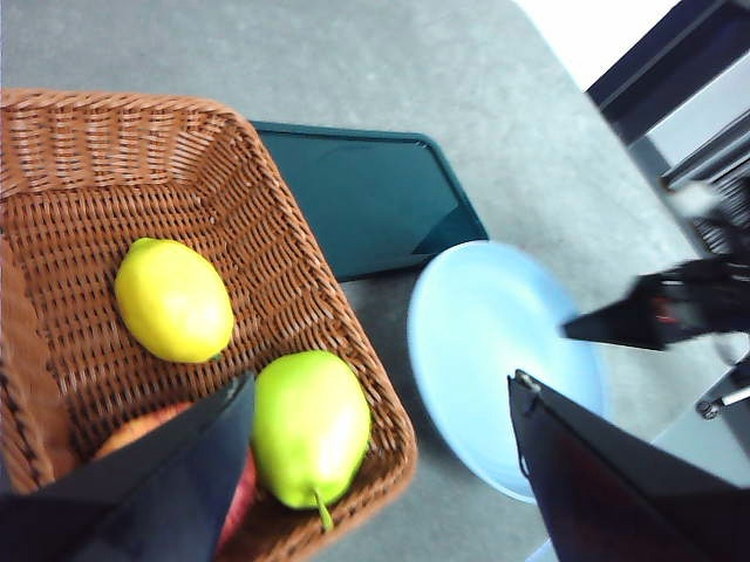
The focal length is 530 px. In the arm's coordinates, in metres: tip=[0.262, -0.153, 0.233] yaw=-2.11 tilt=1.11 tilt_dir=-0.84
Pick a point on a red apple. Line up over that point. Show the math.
Red apple: pixel (243, 504)
Spot straight below the gripper: (173, 554)
Offset right in the picture ≈ 0.019 m
Offset up in the picture ≈ 0.016 m
Picture right, in the arm's axes = (cos(yaw), sin(yaw)) = (cos(-2.11), sin(-2.11)) = (-0.513, -0.858)
Picture up, in the arm's axes = (-sin(yaw), cos(yaw)) = (0.858, -0.513)
Move = offset right × picture right + offset up × picture up = 0.019 × (-0.513, -0.858) + 0.016 × (0.858, -0.513) = (0.004, -0.025) m
New position = tip + move = (0.262, -0.153) + (0.004, -0.025) = (0.266, -0.178) m
Distance to move = √(0.004² + (-0.025)²) = 0.025 m
Already lined up (within 0.02 m)? 0.025 ≥ 0.02, so no
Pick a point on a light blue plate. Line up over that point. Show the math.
Light blue plate: pixel (488, 309)
Spot straight below the gripper: (173, 554)
Offset right in the picture ≈ 0.226 m
Offset up in the picture ≈ 0.222 m
Picture right, in the arm's axes = (cos(yaw), sin(yaw)) = (cos(-2.11), sin(-2.11)) = (-0.513, -0.858)
Picture up, in the arm's axes = (-sin(yaw), cos(yaw)) = (0.858, -0.513)
Move = offset right × picture right + offset up × picture up = 0.226 × (-0.513, -0.858) + 0.222 × (0.858, -0.513) = (0.075, -0.308) m
New position = tip + move = (0.262, -0.153) + (0.075, -0.308) = (0.337, -0.461) m
Distance to move = √(0.075² + (-0.308)²) = 0.317 m
Already lined up (within 0.02 m)? 0.317 ≥ 0.02, so no
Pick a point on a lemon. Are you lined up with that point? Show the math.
Lemon: pixel (170, 292)
Spot straight below the gripper: (173, 554)
Offset right in the picture ≈ -0.043 m
Offset up in the picture ≈ 0.115 m
Picture right, in the arm's axes = (cos(yaw), sin(yaw)) = (cos(-2.11), sin(-2.11)) = (-0.513, -0.858)
Picture up, in the arm's axes = (-sin(yaw), cos(yaw)) = (0.858, -0.513)
Move = offset right × picture right + offset up × picture up = -0.043 × (-0.513, -0.858) + 0.115 × (0.858, -0.513) = (0.121, -0.022) m
New position = tip + move = (0.262, -0.153) + (0.121, -0.022) = (0.383, -0.175) m
Distance to move = √(0.121² + (-0.022)²) = 0.123 m
Lined up (within 0.02 m)? 0.123 ≥ 0.02, so no
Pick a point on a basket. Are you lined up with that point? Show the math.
Basket: pixel (106, 170)
Spot straight below the gripper: (173, 554)
Offset right in the picture ≈ -0.100 m
Offset up in the picture ≈ 0.218 m
Picture right, in the arm's axes = (cos(yaw), sin(yaw)) = (cos(-2.11), sin(-2.11)) = (-0.513, -0.858)
Picture up, in the arm's axes = (-sin(yaw), cos(yaw)) = (0.858, -0.513)
Move = offset right × picture right + offset up × picture up = -0.100 × (-0.513, -0.858) + 0.218 × (0.858, -0.513) = (0.238, -0.026) m
New position = tip + move = (0.262, -0.153) + (0.238, -0.026) = (0.500, -0.179) m
Distance to move = √(0.238² + (-0.026)²) = 0.239 m
Lined up (within 0.02 m)? 0.239 ≥ 0.02, so no
